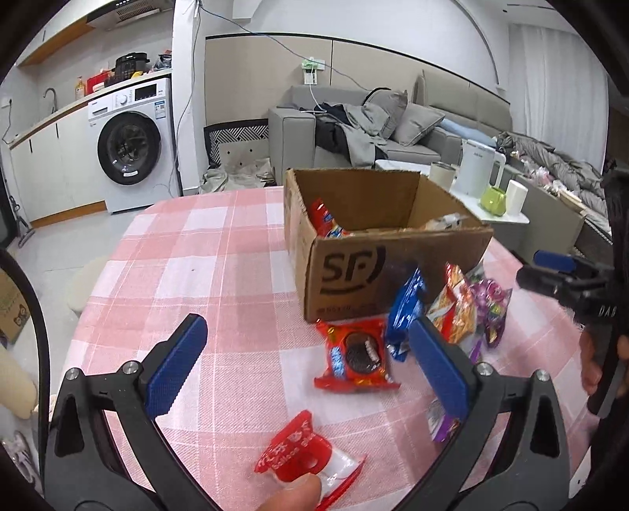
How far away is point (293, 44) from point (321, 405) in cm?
248.5

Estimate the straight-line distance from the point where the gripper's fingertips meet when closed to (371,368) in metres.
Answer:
0.130

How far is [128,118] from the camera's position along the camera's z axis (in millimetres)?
1230

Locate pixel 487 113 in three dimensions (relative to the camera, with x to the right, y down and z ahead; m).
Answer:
(2.543, -1.913, 2.319)

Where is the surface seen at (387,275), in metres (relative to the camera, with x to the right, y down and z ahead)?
(0.088, 0.030, 0.258)

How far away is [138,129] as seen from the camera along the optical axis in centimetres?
133.0

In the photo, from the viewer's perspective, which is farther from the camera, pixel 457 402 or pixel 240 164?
pixel 240 164

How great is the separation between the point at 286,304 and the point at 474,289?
25.7 cm

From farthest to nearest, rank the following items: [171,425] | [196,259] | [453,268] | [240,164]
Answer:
[240,164], [196,259], [453,268], [171,425]

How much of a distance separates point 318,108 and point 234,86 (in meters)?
0.809

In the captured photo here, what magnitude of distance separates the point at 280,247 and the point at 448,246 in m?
0.273

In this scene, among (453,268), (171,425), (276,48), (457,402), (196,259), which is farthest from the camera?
(276,48)

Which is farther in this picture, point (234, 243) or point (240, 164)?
point (240, 164)

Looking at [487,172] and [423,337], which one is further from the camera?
[487,172]

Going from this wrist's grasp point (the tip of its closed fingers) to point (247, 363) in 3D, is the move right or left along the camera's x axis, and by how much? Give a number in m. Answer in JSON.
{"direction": "left", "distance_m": 0.067}

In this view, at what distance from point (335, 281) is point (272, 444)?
173 millimetres

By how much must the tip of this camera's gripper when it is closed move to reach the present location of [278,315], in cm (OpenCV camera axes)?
(-3.8, 5.2, 17.2)

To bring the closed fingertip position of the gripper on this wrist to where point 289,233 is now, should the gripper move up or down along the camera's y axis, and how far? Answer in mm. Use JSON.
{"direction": "up", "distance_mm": 57}

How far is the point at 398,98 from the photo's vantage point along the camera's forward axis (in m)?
1.776

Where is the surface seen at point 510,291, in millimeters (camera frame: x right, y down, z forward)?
(305, 66, 265)

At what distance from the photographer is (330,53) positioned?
68.75 inches

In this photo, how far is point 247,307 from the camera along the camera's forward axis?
0.309 m

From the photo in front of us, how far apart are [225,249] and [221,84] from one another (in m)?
2.091

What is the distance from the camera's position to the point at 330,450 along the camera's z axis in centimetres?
14.2

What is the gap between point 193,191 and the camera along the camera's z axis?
1.787 meters

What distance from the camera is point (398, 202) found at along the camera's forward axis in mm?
427

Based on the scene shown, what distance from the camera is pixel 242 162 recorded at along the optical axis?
7.626ft
